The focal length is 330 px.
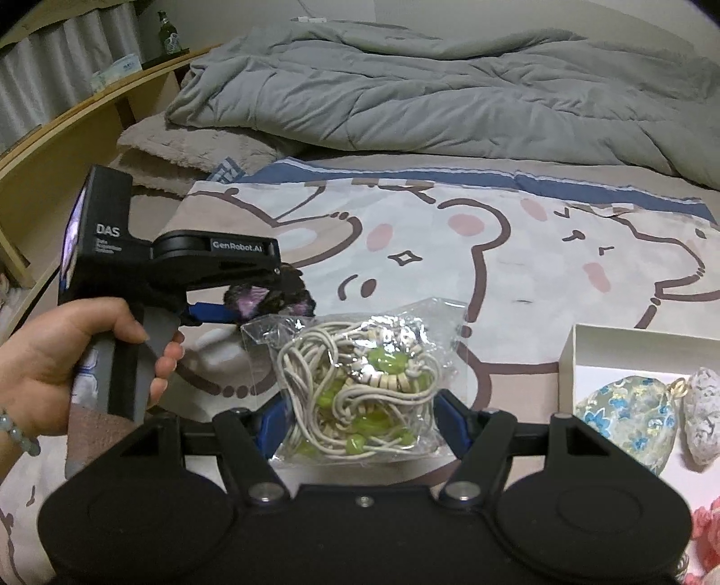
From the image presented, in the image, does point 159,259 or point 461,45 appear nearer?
point 159,259

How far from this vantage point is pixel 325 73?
58.5 centimetres

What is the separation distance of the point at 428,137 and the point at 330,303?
0.42m

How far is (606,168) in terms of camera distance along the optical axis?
48.2 cm

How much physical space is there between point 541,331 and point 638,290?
5.85 inches

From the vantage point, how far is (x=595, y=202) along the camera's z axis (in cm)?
39.9

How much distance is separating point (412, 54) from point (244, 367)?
0.84 metres

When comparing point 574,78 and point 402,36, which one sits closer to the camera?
point 574,78

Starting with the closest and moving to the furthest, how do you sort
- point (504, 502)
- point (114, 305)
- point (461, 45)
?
point (504, 502), point (114, 305), point (461, 45)

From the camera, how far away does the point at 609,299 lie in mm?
285

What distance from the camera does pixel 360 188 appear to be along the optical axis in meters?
0.46

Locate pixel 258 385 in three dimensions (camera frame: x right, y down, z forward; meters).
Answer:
(-0.097, 0.065, 0.285)

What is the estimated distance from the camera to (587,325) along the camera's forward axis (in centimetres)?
21.8

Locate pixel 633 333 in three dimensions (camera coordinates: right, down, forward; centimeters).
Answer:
(21.3, 1.6, 20.6)

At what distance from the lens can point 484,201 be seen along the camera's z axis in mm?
412

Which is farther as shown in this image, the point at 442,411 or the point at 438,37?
the point at 438,37

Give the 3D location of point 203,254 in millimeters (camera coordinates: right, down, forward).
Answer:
(-94, -33, 175)

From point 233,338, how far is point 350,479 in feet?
0.66

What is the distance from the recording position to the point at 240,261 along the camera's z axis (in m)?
0.20

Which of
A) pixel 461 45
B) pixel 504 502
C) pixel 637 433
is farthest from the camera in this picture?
pixel 461 45

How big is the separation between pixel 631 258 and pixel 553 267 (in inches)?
4.71

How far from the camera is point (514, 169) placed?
1.628ft

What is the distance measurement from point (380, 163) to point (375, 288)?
1.133 feet
